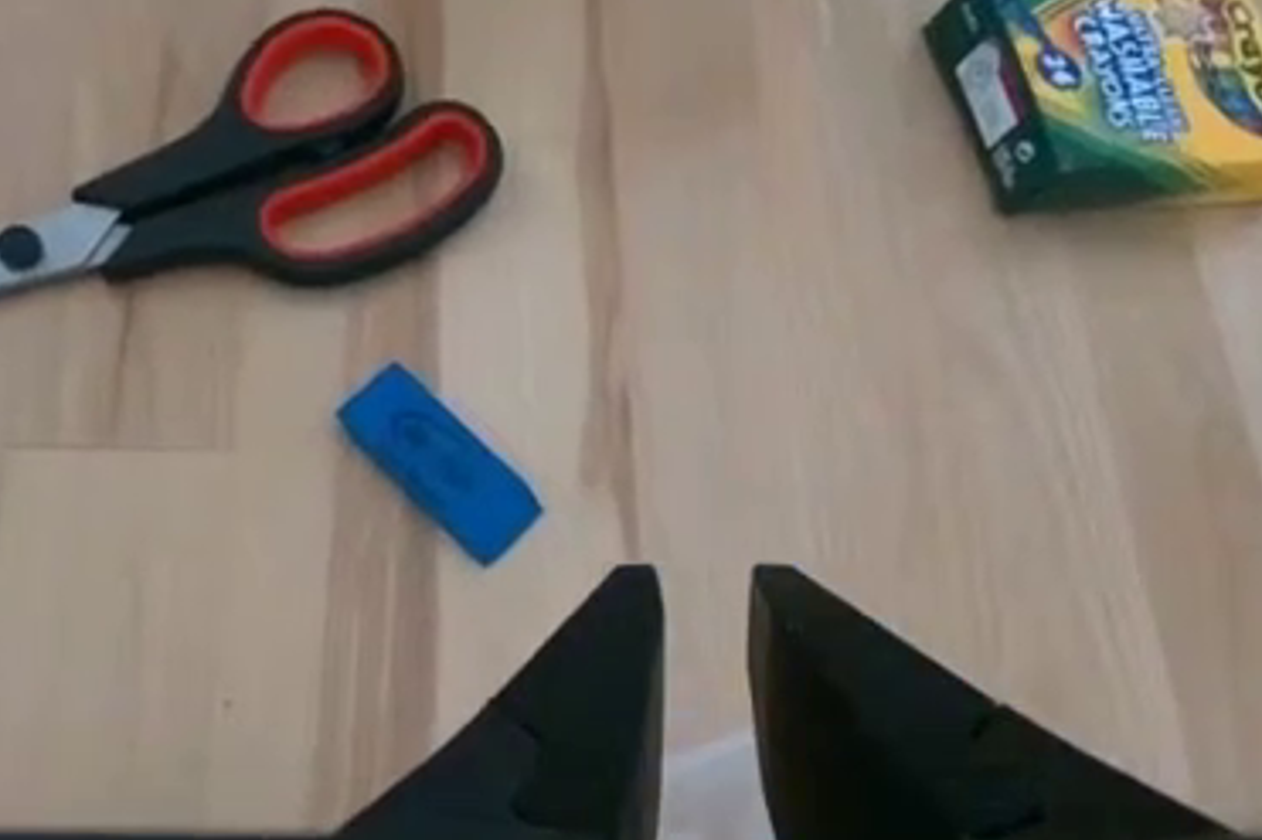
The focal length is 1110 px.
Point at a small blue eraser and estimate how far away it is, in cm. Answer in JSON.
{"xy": [403, 426], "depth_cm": 25.3}
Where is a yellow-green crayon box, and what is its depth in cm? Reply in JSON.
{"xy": [1114, 73], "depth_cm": 32.7}
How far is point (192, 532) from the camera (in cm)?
23.9
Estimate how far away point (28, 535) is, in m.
0.231
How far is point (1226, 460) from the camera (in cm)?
31.2
